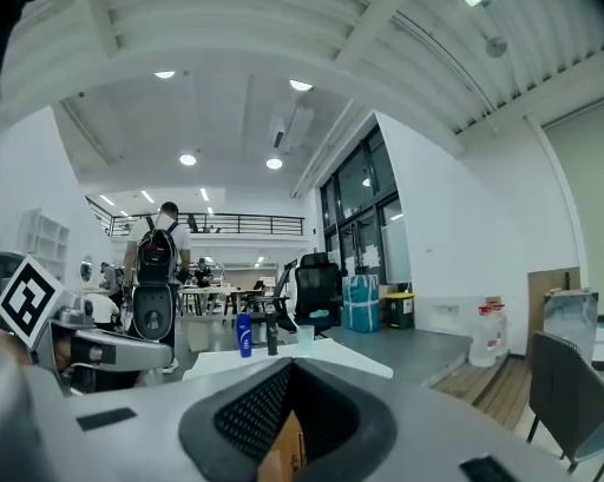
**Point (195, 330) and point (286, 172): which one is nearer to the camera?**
Point (195, 330).

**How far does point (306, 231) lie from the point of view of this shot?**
I'd estimate 6.9 m.

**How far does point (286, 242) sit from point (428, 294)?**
About 4.9 m.

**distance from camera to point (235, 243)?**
It's 5.8 m away.

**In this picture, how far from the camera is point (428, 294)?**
Roughly 2.3 m from the viewpoint.

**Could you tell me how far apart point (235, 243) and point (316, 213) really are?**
Somewhere around 3.0 m.

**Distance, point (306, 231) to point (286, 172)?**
Around 2.4 m.

